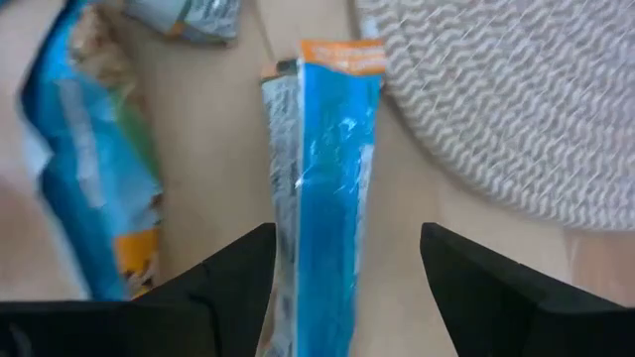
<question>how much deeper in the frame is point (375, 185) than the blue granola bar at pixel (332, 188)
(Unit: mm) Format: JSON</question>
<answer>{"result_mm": 23}</answer>
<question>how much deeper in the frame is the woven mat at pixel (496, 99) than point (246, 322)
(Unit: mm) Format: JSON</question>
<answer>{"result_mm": 27}</answer>
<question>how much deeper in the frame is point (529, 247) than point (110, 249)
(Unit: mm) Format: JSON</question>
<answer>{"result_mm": 24}</answer>
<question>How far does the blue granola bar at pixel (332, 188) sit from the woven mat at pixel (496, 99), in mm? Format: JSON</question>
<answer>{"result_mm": 62}</answer>
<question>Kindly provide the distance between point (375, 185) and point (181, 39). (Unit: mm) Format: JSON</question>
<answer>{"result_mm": 83}</answer>
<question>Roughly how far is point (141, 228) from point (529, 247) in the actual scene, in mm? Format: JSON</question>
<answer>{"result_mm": 138}</answer>
